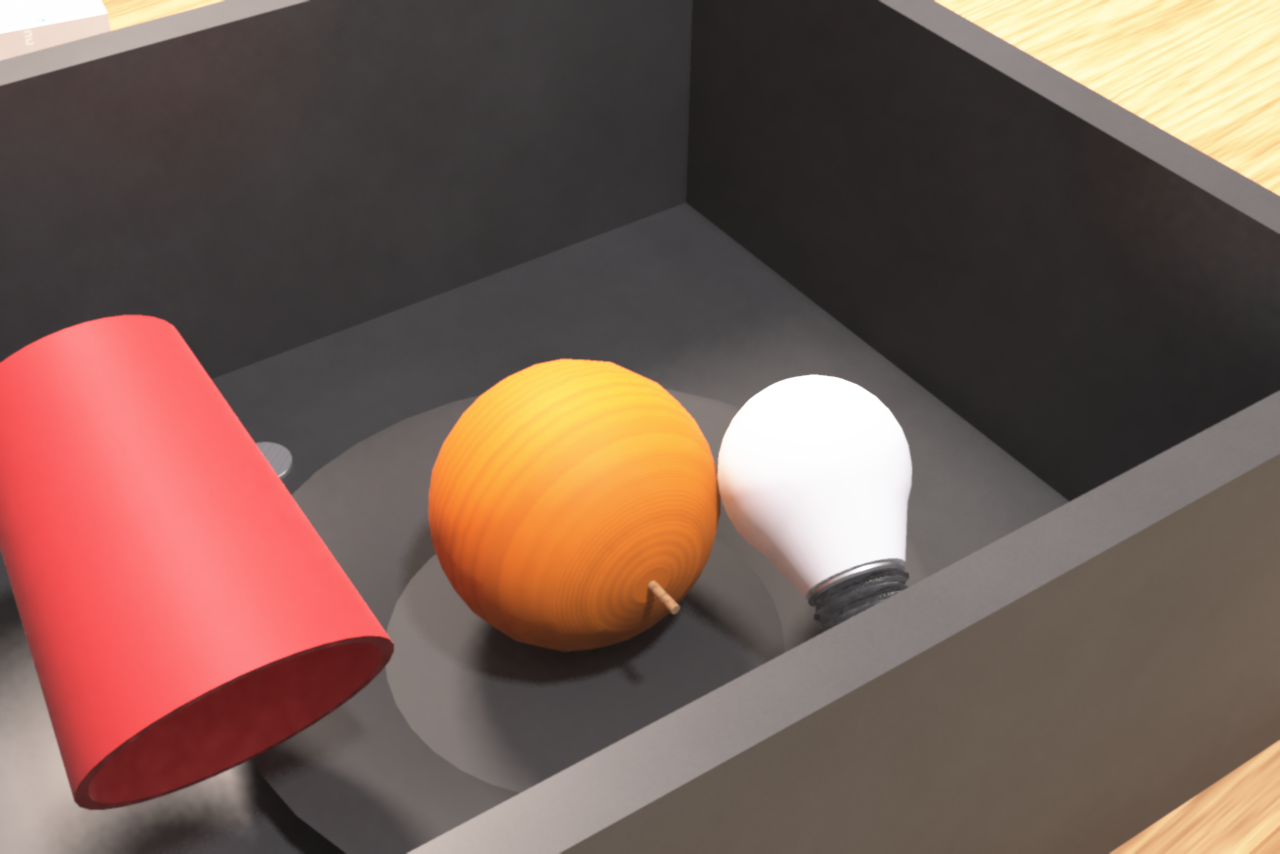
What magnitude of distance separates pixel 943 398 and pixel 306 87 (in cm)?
21.7

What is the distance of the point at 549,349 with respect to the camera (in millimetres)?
558

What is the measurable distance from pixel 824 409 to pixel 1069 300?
0.323 ft

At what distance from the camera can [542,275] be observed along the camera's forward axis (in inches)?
23.21

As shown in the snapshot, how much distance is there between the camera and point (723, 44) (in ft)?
1.863

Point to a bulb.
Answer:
(821,491)

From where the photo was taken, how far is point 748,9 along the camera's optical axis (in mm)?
549

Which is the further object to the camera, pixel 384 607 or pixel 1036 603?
pixel 384 607

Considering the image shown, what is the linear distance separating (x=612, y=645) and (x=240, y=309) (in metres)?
0.172

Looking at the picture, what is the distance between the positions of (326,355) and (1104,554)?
30.3 cm

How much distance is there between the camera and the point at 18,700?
44.2 cm

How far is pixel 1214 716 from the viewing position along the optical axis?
1.323 ft

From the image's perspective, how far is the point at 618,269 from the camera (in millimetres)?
593

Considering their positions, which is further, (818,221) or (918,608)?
(818,221)

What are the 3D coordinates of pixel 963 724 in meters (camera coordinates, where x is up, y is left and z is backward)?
(-0.057, -0.062, -0.327)

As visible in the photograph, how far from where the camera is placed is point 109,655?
1.138 ft

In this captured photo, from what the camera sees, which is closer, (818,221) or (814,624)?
(814,624)

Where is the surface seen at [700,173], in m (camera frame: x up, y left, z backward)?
(0.090, -0.022, -0.610)
